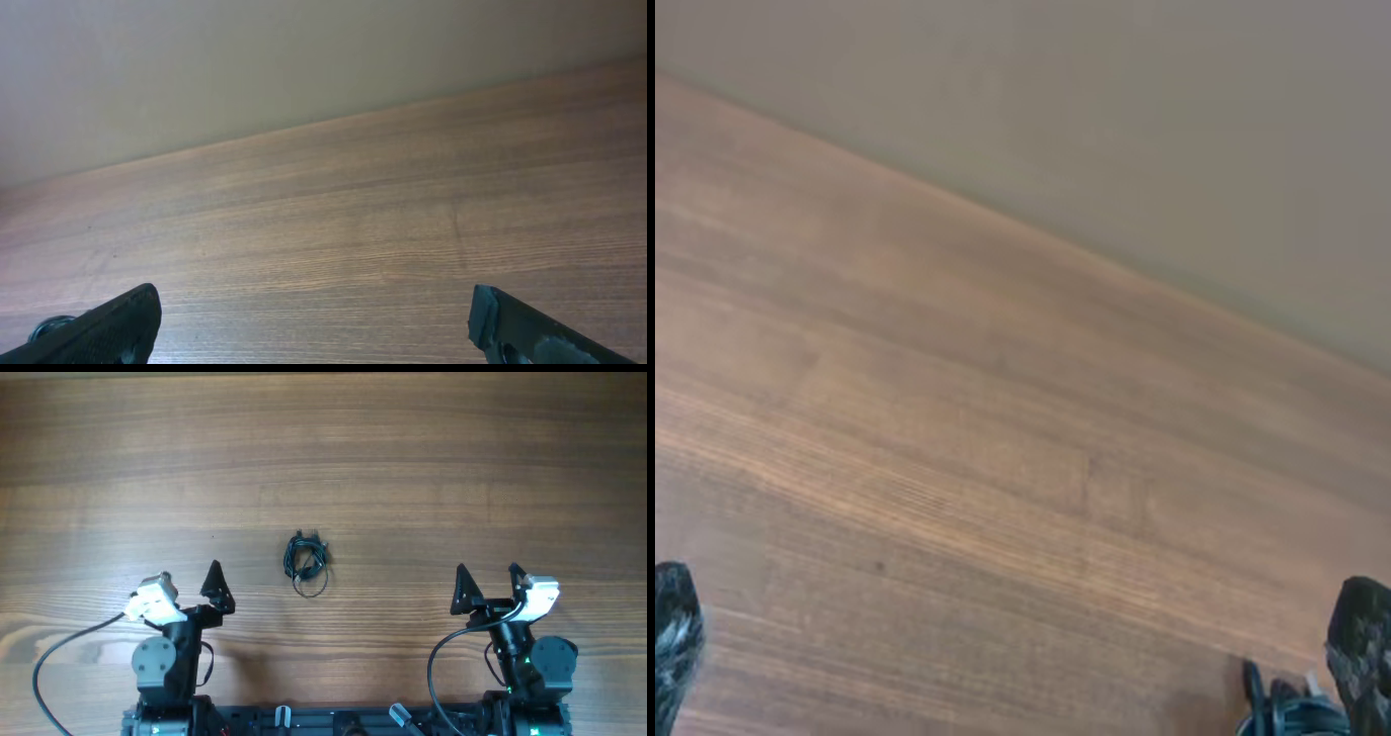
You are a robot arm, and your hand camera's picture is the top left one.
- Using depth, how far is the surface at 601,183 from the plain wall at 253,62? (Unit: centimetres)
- 52.5 centimetres
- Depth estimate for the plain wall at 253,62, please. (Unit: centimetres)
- 58.6 centimetres
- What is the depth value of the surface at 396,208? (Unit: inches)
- 14.7 inches
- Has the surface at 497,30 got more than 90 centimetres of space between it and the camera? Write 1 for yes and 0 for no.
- 0
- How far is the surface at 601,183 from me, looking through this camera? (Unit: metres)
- 0.324 metres
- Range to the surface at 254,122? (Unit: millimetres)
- 654 millimetres
